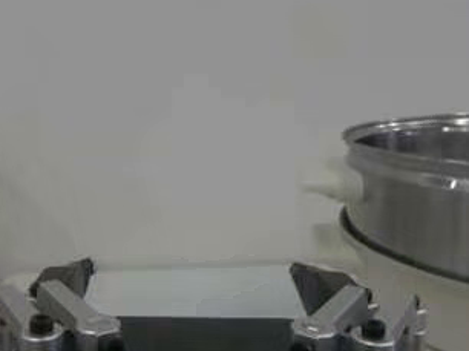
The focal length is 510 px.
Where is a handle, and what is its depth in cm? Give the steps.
Position in the image: (333, 181)
Endpoints: (305, 180), (362, 180)
Size in the image = 362 - 305 = 57 px
True size ≈ 4.2 cm
Distance = focal length × true size / size in the image = 510 × 4.2 / 57 = 37.6 cm
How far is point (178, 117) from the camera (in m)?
0.683
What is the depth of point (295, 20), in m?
0.656
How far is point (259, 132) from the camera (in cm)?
67.8
